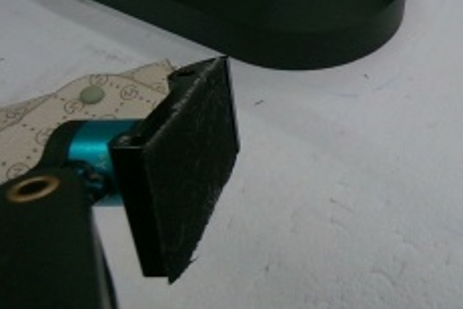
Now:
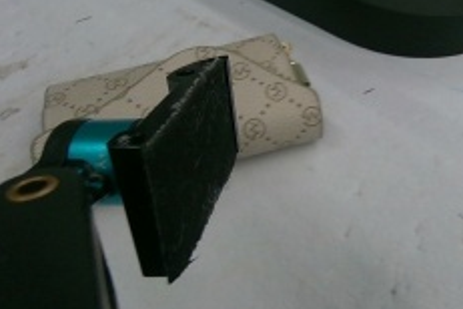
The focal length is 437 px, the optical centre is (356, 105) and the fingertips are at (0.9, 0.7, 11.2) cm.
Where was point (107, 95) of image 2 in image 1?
[5, 122]
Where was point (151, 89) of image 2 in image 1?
[44, 114]
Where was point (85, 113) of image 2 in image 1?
out of view
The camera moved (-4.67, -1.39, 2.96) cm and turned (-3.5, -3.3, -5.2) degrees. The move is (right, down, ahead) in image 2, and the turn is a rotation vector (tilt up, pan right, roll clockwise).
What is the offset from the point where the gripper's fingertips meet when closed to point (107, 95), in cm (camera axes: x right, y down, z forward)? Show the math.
Match in image 1: (5, 122)
Lens distortion: small
Without the rotation = (5, 122) rotated by (3.5, 3.3, 5.2) degrees = (45, 66)
Shift in x = 45 - 107 = -62 px
Pixels from centre = 45 - 356 = -311 px
Depth = (focal length · move right - pixels from centre · move ahead) / shift = (437 · (-4.67) - (-311) · 2.96) / (-62) = (-2040.79 - (-920.56)) / (-62) = -1120.23 / (-62) = 18.1 cm
Right of the camera = (x - centre x) · depth / focal length = (107 - 356) · 18.1 / 437 = -10.3 cm
Down from the camera = (y - centre y) · depth / focal length = (95 - 105) · 18.1 / 437 = -0.4 cm
Offset = (right, down, depth) - fingertips = (-10.3, -0.4, 18.1) - (0.9, 0.7, 11.2) = (-11.2, -1.1, 6.9) cm
Would the fingertips close on that exact spot? no
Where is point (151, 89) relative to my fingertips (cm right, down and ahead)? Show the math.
Match in image 1: (44, 114)
Lens distortion: small
Without the rotation = (44, 114) rotated by (3.5, 3.3, 5.2) degrees = (81, 61)
Shift in x = 81 - 151 = -70 px
Pixels from centre = 81 - 356 = -275 px
Depth = (focal length · move right - pixels from centre · move ahead) / shift = (437 · (-4.67) - (-275) · 2.96) / (-70) = (-2040.79 - (-814)) / (-70) = -1226.79 / (-70) = 17.5 cm
Right of the camera = (x - centre x) · depth / focal length = (151 - 356) · 17.5 / 437 = -8.2 cm
Down from the camera = (y - centre y) · depth / focal length = (89 - 105) · 17.5 / 437 = -0.6 cm
Offset = (right, down, depth) - fingertips = (-8.2, -0.6, 17.5) - (0.9, 0.7, 11.2) = (-9.1, -1.3, 6.3) cm
Would the fingertips close on that exact spot? no
